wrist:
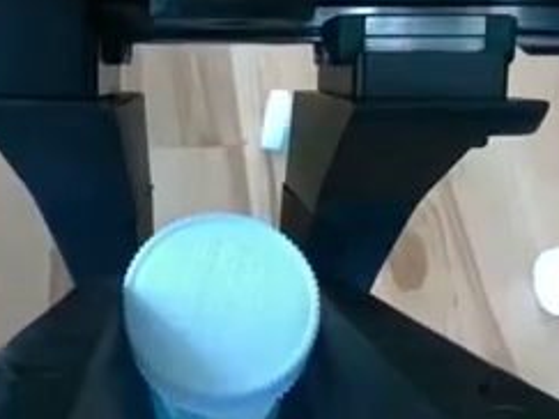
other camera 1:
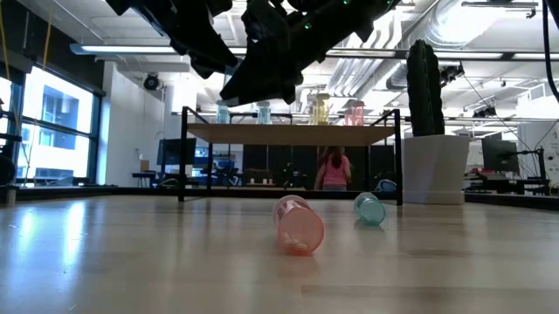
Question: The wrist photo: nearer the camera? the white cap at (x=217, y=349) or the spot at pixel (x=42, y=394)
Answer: the spot at pixel (x=42, y=394)

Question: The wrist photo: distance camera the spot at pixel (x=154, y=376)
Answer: 3.6in

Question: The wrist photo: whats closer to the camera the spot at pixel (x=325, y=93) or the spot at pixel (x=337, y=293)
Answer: the spot at pixel (x=337, y=293)

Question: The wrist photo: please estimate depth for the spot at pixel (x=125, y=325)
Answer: 3.6in

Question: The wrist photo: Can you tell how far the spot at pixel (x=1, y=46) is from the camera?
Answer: 4.3in

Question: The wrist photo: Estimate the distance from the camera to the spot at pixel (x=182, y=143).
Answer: 13.5in

